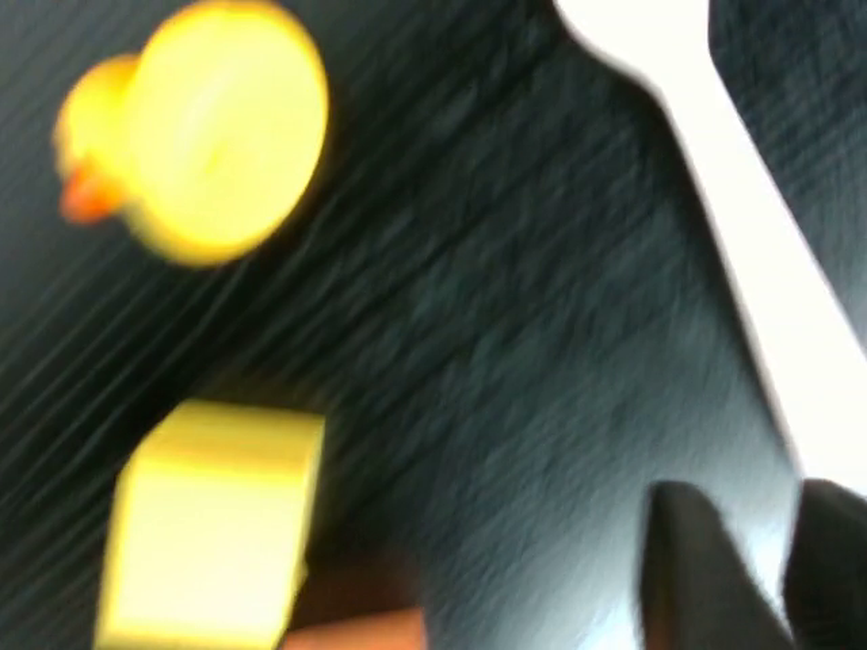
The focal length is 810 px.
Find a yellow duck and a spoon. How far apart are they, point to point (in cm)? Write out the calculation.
Yellow duck: pixel (205, 129), depth ≈ 16.0 cm
Spoon: pixel (759, 271), depth ≈ 18.9 cm
Offset in the image plane ≈ 12.3 cm
Depth offset = 18.9 - 16.0 = 2.9 cm
Straight-line distance = √(offset in the image plane² + depth offset²) = √(12.3² + 2.9²) = 12.6 cm
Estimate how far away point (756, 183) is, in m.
0.19
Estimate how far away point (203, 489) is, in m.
0.17
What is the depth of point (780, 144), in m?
0.18
